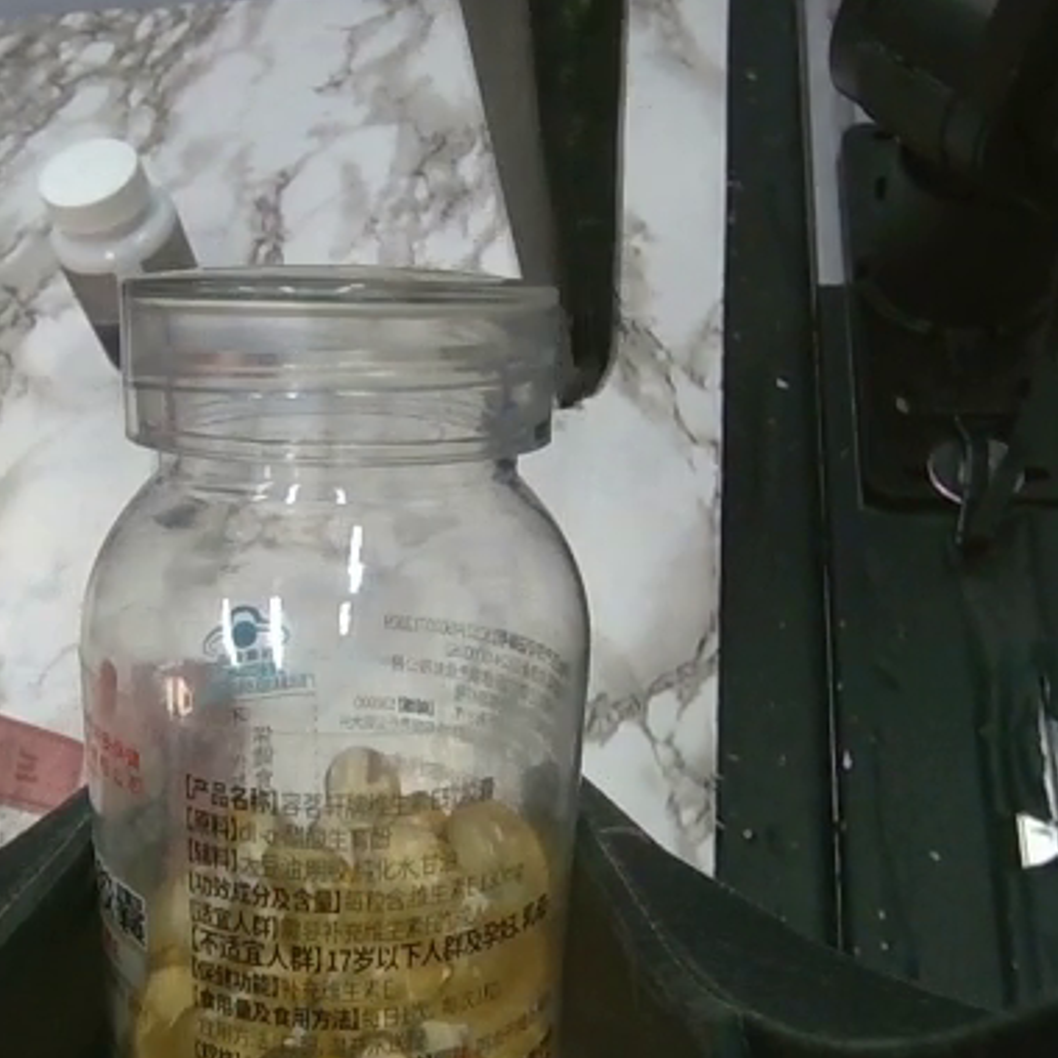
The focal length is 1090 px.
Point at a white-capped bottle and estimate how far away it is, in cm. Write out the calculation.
Pixel: (115, 224)
Endpoints: (65, 271), (177, 215)
Span in pixels = sqrt((177 - 65)^2 + (271 - 215)^2) = 125 px
Physical span ≈ 4.8 cm
Distance = focal length * physical span / span in pixels = 1090 * 4.8 / 125 = 41.9 cm
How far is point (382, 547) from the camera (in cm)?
9.2
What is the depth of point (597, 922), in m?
0.101
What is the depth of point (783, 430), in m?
0.404
